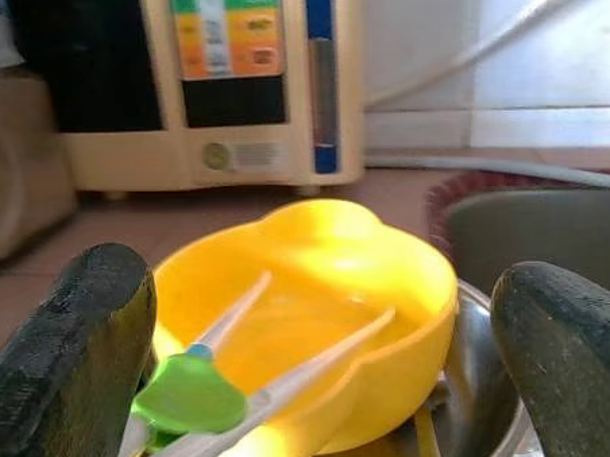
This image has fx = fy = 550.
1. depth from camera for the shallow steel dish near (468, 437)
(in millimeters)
170 millimeters
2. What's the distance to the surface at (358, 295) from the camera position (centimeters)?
23.6 centimeters
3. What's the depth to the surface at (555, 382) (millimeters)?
80 millimeters
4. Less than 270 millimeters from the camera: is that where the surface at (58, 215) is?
no
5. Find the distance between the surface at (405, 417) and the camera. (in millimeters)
172 millimeters
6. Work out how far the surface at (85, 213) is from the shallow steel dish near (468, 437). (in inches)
12.9 inches
